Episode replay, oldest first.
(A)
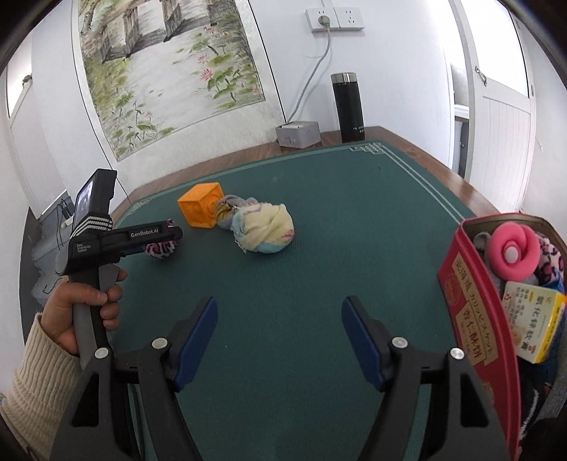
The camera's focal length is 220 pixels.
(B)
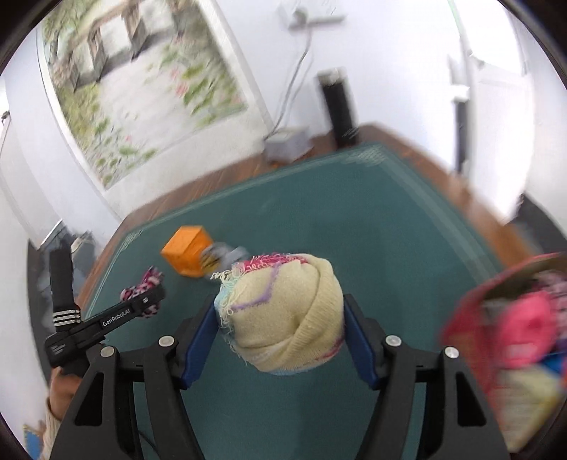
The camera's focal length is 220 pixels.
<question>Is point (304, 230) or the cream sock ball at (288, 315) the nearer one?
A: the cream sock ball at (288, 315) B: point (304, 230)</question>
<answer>A</answer>
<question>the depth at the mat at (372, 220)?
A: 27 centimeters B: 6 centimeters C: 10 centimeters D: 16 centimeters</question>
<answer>A</answer>
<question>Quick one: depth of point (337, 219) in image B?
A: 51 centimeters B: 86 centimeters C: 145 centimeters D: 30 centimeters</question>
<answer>D</answer>
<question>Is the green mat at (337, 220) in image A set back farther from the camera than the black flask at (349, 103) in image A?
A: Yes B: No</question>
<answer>B</answer>
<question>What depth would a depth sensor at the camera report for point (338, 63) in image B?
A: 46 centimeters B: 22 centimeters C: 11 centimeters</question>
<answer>A</answer>
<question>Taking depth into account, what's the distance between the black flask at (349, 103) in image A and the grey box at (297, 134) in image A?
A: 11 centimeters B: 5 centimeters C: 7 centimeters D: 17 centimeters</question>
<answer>D</answer>
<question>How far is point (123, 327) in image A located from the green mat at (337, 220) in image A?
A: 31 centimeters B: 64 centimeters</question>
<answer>A</answer>
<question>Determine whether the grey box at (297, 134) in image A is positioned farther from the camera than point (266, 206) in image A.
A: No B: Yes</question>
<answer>B</answer>
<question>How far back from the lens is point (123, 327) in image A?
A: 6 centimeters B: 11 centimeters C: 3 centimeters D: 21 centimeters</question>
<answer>D</answer>
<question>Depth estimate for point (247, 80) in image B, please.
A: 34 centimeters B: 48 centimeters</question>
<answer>B</answer>
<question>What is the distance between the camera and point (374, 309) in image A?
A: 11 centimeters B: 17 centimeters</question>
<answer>B</answer>
